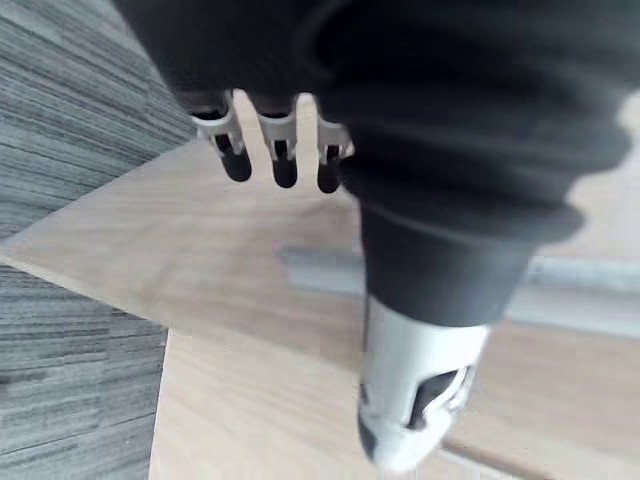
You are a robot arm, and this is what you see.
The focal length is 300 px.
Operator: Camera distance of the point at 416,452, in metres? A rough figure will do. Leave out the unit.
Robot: 0.07
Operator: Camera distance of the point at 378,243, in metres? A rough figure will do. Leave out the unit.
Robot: 0.06
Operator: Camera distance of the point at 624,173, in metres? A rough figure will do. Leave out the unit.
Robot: 0.11
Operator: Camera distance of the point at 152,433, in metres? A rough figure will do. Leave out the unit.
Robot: 0.67
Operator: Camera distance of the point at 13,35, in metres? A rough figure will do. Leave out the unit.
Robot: 0.47
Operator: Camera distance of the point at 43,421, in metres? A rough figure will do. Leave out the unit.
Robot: 0.52
